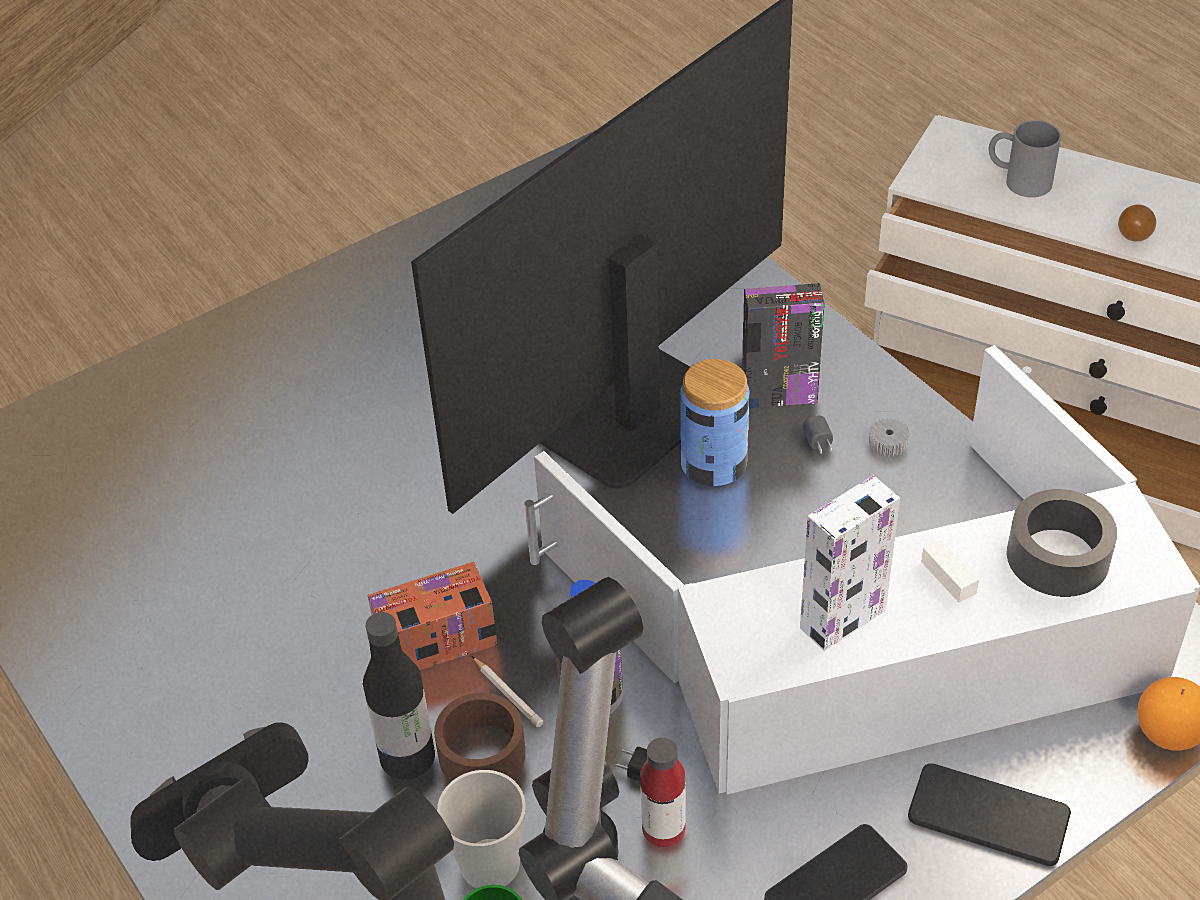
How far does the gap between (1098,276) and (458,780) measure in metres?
1.449

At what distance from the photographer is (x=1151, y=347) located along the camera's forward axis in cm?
288.5

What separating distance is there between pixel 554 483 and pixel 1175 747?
0.716m

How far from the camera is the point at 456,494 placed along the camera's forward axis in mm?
2077

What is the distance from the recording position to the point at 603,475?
2217 millimetres

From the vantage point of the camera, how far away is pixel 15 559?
2173mm

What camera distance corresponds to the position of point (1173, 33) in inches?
154.07

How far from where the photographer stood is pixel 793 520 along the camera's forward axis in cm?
216.9

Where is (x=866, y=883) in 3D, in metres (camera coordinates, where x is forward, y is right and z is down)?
(1.826, 0.267, 0.435)

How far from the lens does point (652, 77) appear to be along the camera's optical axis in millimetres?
3874

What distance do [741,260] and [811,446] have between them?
267 mm

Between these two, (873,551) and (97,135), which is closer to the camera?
(873,551)

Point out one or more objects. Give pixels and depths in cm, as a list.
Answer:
- bottle (662,794): 180.1 cm

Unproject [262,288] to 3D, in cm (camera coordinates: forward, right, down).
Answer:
(249.2, -46.2, -22.1)

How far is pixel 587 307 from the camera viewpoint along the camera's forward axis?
6.889 feet

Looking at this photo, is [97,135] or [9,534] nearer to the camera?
[9,534]

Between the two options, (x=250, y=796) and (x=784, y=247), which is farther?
(x=784, y=247)

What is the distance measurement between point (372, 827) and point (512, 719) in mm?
649
